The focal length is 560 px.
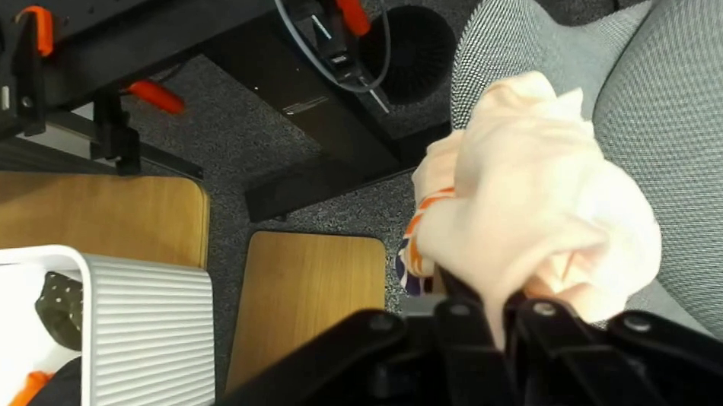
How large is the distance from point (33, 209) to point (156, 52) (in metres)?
0.26

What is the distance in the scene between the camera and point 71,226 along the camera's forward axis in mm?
554

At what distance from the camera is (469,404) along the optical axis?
0.09 m

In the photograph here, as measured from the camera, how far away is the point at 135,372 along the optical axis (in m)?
0.38

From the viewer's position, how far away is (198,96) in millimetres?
1354

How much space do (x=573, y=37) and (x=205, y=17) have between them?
34.7cm

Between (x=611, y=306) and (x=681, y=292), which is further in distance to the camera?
(x=681, y=292)

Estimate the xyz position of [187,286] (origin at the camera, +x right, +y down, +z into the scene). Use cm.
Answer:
(-14.1, 6.8, 45.4)

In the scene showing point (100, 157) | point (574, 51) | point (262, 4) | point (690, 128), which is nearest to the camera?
point (262, 4)

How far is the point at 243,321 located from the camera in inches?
47.36

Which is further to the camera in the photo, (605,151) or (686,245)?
(605,151)

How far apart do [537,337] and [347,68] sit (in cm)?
36.9

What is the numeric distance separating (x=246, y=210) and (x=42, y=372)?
0.72 metres

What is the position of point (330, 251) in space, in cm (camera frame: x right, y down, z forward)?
(-6.4, 10.1, 116.9)

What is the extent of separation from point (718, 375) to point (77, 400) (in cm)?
44.9

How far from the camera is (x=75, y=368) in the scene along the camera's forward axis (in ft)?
1.51

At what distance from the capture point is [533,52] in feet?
1.24

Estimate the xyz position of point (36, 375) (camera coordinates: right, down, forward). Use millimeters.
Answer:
(-300, 160, 517)

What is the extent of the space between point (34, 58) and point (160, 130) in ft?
3.15

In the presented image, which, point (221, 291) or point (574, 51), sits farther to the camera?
point (221, 291)

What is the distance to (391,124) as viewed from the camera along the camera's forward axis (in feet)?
3.90

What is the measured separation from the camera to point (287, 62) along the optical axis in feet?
2.03

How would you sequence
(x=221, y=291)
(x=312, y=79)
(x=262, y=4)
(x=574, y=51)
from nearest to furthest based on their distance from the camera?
(x=262, y=4)
(x=574, y=51)
(x=312, y=79)
(x=221, y=291)
